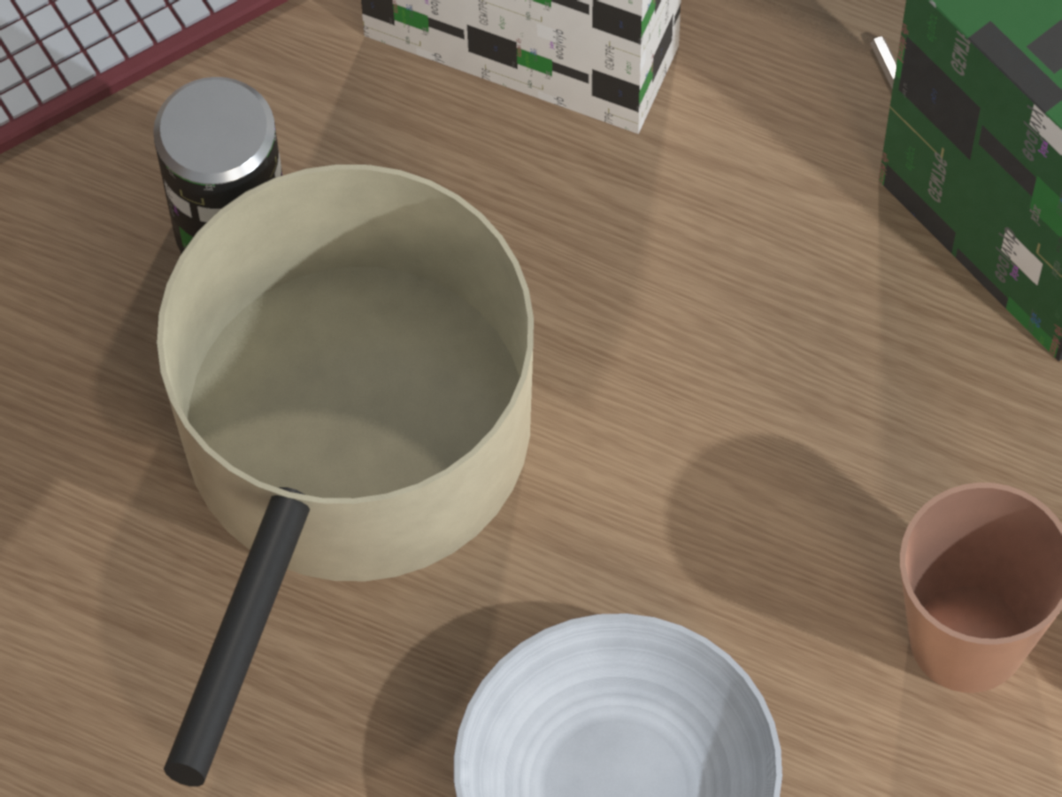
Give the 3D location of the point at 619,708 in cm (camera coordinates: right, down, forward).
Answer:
(4.7, 16.7, 202.2)

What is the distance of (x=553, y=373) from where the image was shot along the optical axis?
2111 mm

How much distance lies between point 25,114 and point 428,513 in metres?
0.370

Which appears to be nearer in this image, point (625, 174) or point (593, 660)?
point (593, 660)

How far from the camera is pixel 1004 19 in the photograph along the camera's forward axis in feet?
6.390

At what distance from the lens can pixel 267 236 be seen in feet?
6.815

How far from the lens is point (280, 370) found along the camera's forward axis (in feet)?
6.919

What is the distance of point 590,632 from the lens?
2.011m

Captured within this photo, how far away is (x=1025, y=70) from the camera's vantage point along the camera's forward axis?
1.935 meters

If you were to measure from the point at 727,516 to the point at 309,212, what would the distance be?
0.285 metres

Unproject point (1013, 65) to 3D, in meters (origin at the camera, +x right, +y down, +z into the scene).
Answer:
(0.248, -0.171, 1.936)

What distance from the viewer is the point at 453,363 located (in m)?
2.109

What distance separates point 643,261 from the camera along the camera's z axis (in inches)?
84.22

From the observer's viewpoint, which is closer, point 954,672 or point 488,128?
point 954,672

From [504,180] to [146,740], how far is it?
1.278 feet

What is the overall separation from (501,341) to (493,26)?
0.588 ft

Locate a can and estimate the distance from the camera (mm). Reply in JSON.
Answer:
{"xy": [212, 150], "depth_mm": 2034}

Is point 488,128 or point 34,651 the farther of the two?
point 488,128
